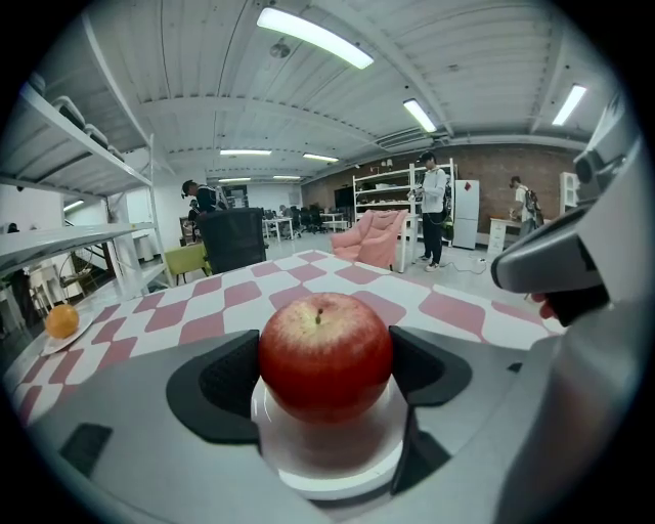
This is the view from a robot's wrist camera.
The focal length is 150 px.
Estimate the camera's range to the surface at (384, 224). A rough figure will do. 1.7m
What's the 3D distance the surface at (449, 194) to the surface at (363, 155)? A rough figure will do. 3.1m
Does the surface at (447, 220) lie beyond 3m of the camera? nope
